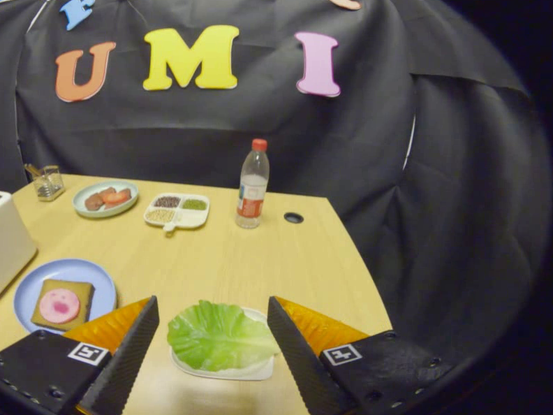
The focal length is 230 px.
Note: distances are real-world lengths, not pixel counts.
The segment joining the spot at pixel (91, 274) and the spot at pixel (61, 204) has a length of 37.4 centimeters.
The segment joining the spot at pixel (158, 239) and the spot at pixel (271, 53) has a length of 74.2 centimeters.
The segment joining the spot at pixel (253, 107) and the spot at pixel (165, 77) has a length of 34.0 centimeters.
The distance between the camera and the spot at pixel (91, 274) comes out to 26.6 centimeters.
